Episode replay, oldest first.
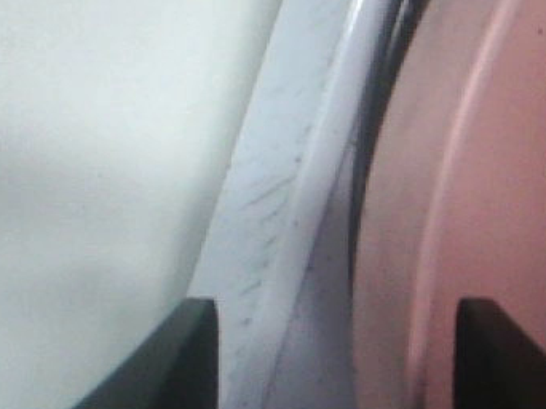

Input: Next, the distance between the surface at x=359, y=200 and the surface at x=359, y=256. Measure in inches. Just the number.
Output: 0.7
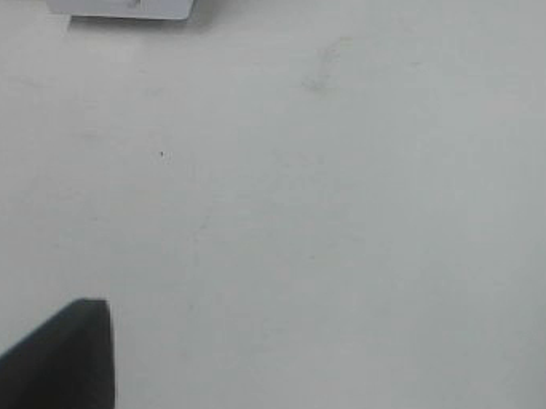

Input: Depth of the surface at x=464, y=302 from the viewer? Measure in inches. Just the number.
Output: 15.6
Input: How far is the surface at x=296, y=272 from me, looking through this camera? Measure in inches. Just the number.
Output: 16.3
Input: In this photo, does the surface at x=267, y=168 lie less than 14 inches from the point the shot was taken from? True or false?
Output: False
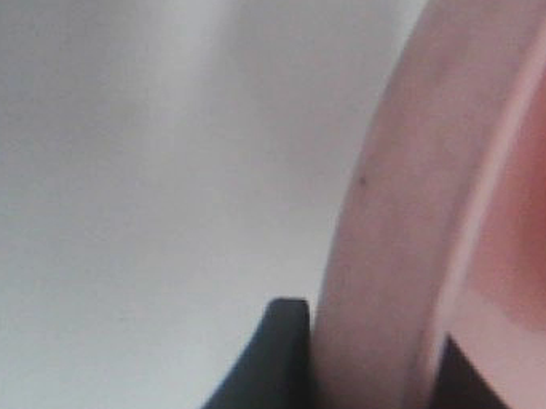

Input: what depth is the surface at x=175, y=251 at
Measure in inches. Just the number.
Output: 8.2
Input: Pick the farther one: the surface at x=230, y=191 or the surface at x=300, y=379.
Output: surface at x=230, y=191
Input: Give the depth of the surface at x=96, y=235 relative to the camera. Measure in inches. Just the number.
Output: 7.7
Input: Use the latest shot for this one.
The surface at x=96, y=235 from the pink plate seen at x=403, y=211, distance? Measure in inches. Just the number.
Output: 5.0
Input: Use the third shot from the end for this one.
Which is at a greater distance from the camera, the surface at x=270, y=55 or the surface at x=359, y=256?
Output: surface at x=270, y=55
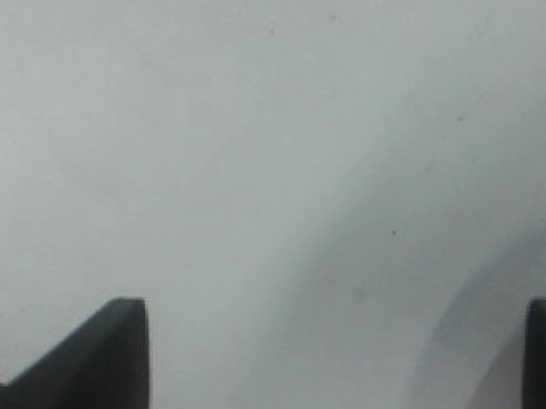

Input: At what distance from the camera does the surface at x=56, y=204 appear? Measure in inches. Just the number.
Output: 11.2
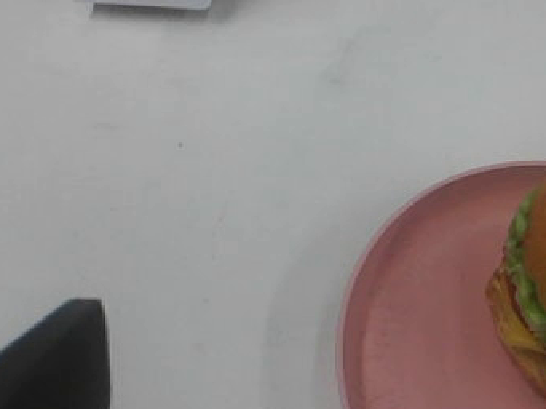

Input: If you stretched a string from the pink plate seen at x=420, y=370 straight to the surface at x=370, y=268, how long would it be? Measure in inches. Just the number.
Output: 2.0
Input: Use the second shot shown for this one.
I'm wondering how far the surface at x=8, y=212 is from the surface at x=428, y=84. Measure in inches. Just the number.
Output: 10.2
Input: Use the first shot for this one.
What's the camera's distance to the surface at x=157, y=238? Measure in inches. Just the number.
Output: 7.4
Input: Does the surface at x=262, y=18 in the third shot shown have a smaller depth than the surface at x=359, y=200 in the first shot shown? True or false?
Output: False
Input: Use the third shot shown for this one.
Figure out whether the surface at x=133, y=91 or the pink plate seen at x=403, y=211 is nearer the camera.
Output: pink plate seen at x=403, y=211
